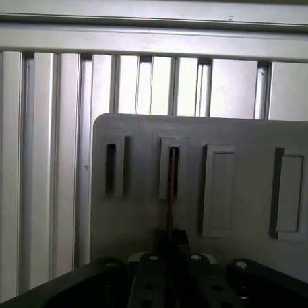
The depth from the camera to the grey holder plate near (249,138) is 17.2 cm.
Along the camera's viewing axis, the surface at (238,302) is 7.7 cm out.
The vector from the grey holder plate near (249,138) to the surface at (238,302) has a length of 11.4 cm.
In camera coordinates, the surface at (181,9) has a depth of 17.7 cm.
